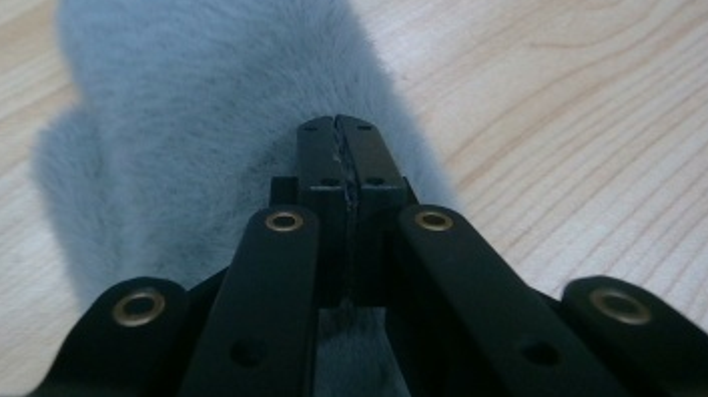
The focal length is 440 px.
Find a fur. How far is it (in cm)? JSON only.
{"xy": [217, 49], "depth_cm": 12.9}
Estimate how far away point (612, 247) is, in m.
0.120
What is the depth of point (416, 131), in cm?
12.9
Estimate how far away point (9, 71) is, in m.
0.140
